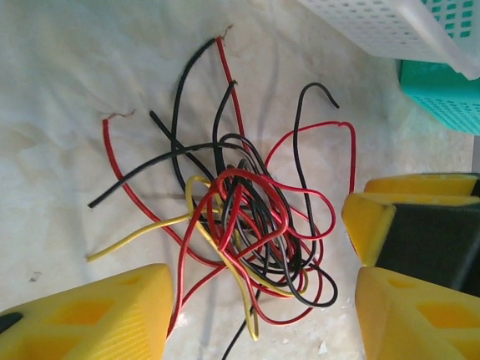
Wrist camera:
### To get the white basket at (416, 9) to the horizontal middle of the wrist-camera image, which way does it need to be moved sideways?
Left.

### Hey, if I want the gripper to line up with the white basket at (416, 9), should it head down or up in the picture?
Up.

